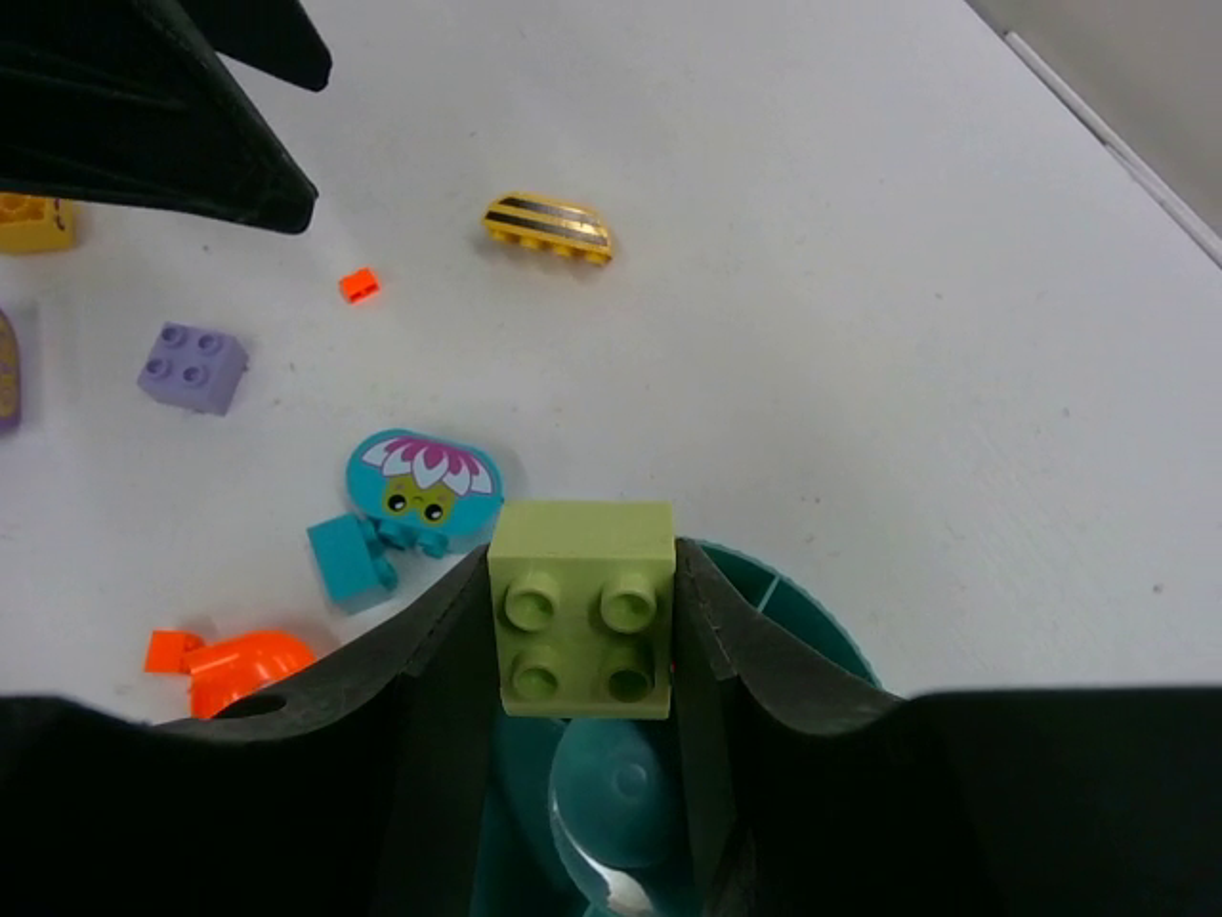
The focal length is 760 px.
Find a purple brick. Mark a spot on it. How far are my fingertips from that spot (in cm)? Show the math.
Where the fingertips would meet: at (588, 561), depth ≈ 14.9 cm
Purple brick: at (193, 371), depth ≈ 32.1 cm
Ahead = object depth - fingertip depth = 32.1 - 14.9 = 17.2 cm
Right of the fingertips ≈ -17.6 cm
Down from the fingertips ≈ -5.9 cm
Distance = √(ahead² + right² + down²) = √(17.2² + (-17.6)² + (-5.9)²) = 25.3 cm
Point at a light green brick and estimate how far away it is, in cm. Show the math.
Pixel: (583, 572)
Edges: (579, 715), (582, 503)
Size in the image = √((582 - 579)² + (715 - 503)²) = 212 px
Actual size ≈ 3.9 cm
Distance from the camera = focal length · actual size / size in the image = 760 · 3.9 / 212 = 14.0 cm
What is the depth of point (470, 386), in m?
0.352
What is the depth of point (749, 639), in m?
0.095
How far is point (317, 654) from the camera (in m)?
0.304
